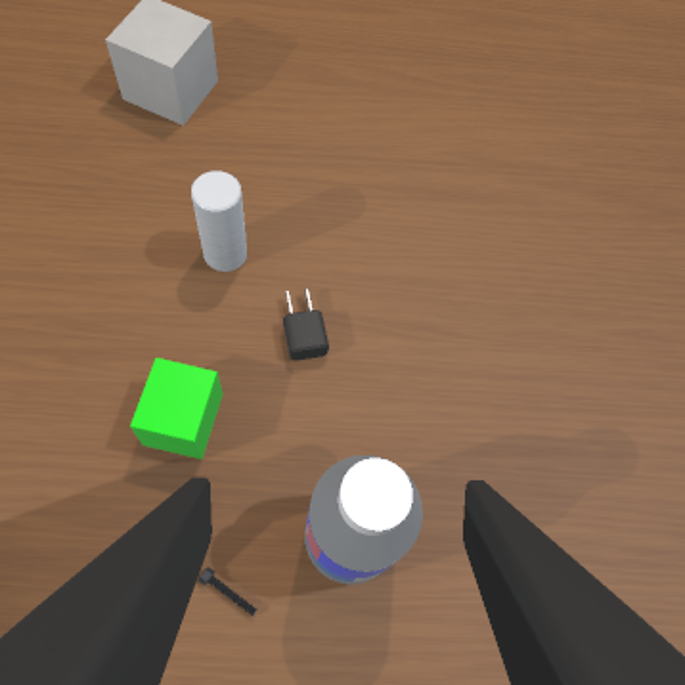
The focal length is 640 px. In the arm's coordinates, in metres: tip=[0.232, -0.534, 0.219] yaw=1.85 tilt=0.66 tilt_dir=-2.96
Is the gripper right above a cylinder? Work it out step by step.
Cylinder: at (220, 219)
Going straight down, the gripper lands at: (307, 585)
Error right in the picture ≈ -0.058 m
Error up in the picture ≈ 0.200 m
Picture right, in the arm's axes = (cos(yaw), sin(yaw)) = (cos(1.85), sin(1.85)) = (-0.276, 0.961)
Picture up, in the arm's axes = (-sin(yaw), cos(yaw)) = (-0.961, -0.276)
Move = error right × picture right + error up × picture up = -0.058 × (-0.276, 0.961) + 0.200 × (-0.961, -0.276) = (-0.176, -0.111) m
Goal = tip + move = (0.232, -0.534) + (-0.176, -0.111) = (0.056, -0.645) m
Distance to move = √((-0.176)² + (-0.111)²) = 0.208 m
Lined up (within 0.02 m)? 0.208 ≥ 0.02, so no
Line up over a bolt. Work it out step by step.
Bolt: at (224, 590)
Going straight down, the gripper lands at: (307, 585)
Error right in the picture ≈ -0.045 m
Error up in the picture ≈ -0.003 m
Picture right, in the arm's axes = (cos(yaw), sin(yaw)) = (cos(1.85), sin(1.85)) = (-0.276, 0.961)
Picture up, in the arm's axes = (-sin(yaw), cos(yaw)) = (-0.961, -0.276)
Move = error right × picture right + error up × picture up = -0.045 × (-0.276, 0.961) + (-0.003) × (-0.961, -0.276) = (0.015, -0.042) m
Goal = tip + move = (0.232, -0.534) + (0.015, -0.042) = (0.247, -0.576) m
Distance to move = √(0.015² + (-0.042)²) = 0.045 m
Lined up already (within 0.02 m)? 0.045 ≥ 0.02, so no
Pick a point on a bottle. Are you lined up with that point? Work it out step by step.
Bottle: at (362, 519)
Going straight down, the gripper lands at: (307, 585)
Error right in the picture ≈ 0.018 m
Error up in the picture ≈ 0.017 m
Picture right, in the arm's axes = (cos(yaw), sin(yaw)) = (cos(1.85), sin(1.85)) = (-0.276, 0.961)
Picture up, in the arm's axes = (-sin(yaw), cos(yaw)) = (-0.961, -0.276)
Move = error right × picture right + error up × picture up = 0.018 × (-0.276, 0.961) + 0.017 × (-0.961, -0.276) = (-0.021, 0.013) m
Goal = tip + move = (0.232, -0.534) + (-0.021, 0.013) = (0.211, -0.521) m
Distance to move = √((-0.021)² + 0.013²) = 0.025 m
Lined up (within 0.02 m)? 0.025 ≥ 0.02, so no
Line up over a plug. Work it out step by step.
Plug: at (305, 331)
Going straight down, the gripper lands at: (307, 585)
Error right in the picture ≈ -0.006 m
Error up in the picture ≈ 0.148 m
Picture right, in the arm's axes = (cos(yaw), sin(yaw)) = (cos(1.85), sin(1.85)) = (-0.276, 0.961)
Picture up, in the arm's axes = (-sin(yaw), cos(yaw)) = (-0.961, -0.276)
Move = error right × picture right + error up × picture up = -0.006 × (-0.276, 0.961) + 0.148 × (-0.961, -0.276) = (-0.141, -0.047) m
Goal = tip + move = (0.232, -0.534) + (-0.141, -0.047) = (0.091, -0.581) m
Distance to move = √((-0.141)² + (-0.047)²) = 0.149 m
Lined up already (within 0.02 m)? 0.149 ≥ 0.02, so no
